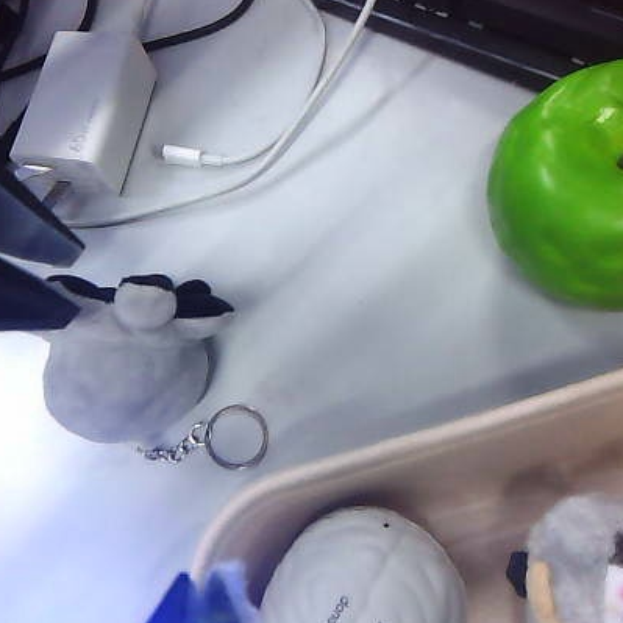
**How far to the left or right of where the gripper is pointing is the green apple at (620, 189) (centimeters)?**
That's 11.2 centimeters right.

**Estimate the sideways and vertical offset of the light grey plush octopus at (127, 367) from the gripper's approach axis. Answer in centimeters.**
You'd move 4.0 centimeters left and 6.2 centimeters down.

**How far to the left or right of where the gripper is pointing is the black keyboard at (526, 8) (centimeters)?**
That's 10.6 centimeters right.

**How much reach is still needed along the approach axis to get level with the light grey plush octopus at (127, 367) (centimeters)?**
Roughly 13.0 centimeters ahead of the tips.

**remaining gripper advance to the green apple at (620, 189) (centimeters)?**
The green apple at (620, 189) is 13.7 centimeters ahead.

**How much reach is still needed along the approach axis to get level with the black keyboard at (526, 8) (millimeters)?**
It's 237 millimeters.

